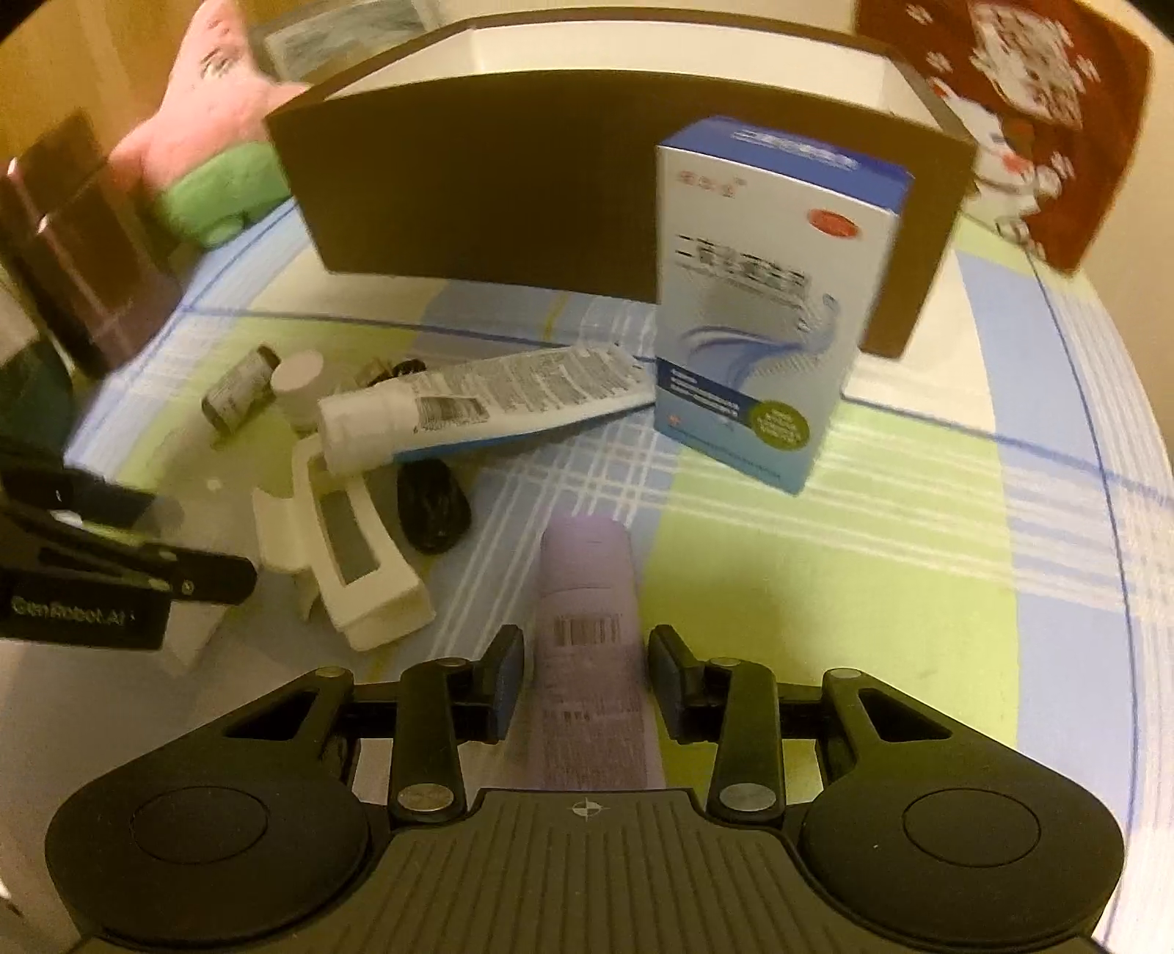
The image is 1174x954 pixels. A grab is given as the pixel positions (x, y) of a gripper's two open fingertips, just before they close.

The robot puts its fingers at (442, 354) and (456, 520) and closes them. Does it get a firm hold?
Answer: Yes

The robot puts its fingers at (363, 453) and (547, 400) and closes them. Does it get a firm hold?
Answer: No

